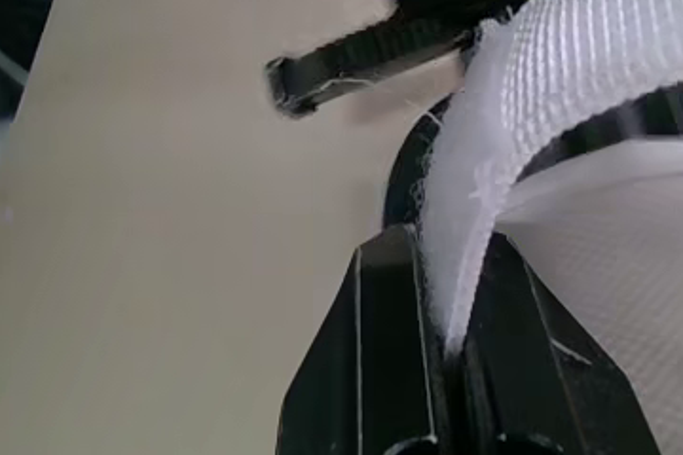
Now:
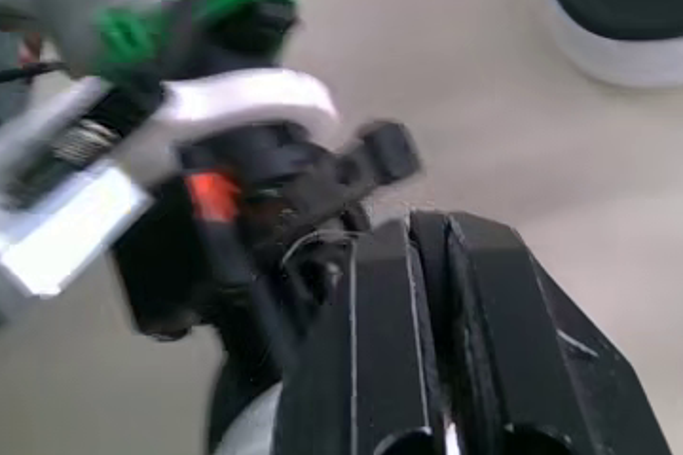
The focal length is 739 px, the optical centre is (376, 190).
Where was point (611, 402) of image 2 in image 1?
on the gripper
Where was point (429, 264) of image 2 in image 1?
on the gripper
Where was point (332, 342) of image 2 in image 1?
on the gripper
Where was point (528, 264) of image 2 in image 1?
on the gripper
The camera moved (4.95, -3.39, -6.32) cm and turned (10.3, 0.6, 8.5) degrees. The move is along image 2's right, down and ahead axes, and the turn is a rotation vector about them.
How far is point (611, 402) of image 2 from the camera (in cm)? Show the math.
In image 1: it moves with the camera, so can't triangulate
Depth ≈ 6.5 cm
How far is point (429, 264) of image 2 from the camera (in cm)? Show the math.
In image 1: it moves with the camera, so can't triangulate
Depth ≈ 8.5 cm
